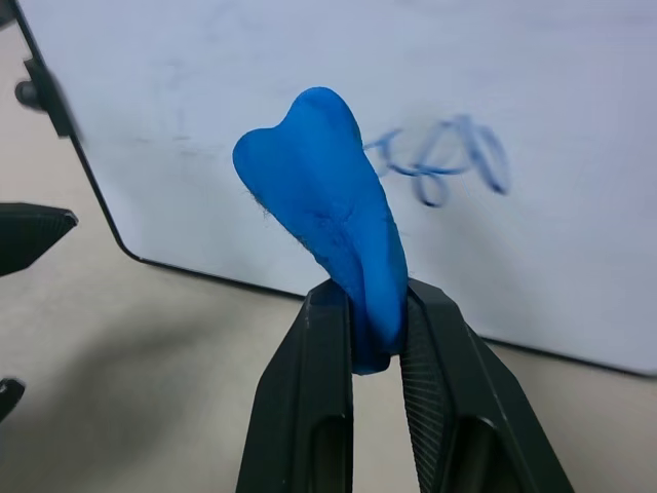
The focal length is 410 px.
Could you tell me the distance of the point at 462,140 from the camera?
14.5cm

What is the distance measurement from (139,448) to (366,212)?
6.56 inches

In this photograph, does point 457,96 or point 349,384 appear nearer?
point 349,384

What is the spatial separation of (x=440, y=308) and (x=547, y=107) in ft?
0.303

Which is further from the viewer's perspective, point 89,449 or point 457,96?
point 89,449

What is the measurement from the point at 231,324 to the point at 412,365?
163 mm

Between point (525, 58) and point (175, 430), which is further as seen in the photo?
point (175, 430)

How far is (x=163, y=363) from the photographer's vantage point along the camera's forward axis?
0.694 ft

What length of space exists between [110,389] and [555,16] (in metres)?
0.238

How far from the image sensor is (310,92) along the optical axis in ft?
0.348

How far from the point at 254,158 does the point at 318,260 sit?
0.090 ft

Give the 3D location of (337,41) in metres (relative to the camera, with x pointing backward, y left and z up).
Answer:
(-0.135, -0.005, 0.069)

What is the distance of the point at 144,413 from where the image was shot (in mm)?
195

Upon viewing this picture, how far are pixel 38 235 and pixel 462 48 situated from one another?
175mm

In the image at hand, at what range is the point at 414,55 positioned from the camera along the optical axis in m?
0.131

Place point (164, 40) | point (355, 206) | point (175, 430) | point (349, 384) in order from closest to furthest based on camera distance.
point (349, 384) < point (355, 206) < point (164, 40) < point (175, 430)

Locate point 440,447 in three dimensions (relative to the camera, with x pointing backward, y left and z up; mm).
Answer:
(-63, -18, -32)

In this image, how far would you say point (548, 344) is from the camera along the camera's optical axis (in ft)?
0.649

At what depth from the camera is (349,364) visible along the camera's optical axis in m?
0.065

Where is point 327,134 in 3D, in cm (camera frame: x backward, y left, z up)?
(-9.9, -0.1, 2.7)

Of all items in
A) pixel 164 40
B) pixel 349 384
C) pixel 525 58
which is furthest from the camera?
pixel 164 40

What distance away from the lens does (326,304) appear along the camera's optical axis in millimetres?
77

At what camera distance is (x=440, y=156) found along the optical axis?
15.2cm
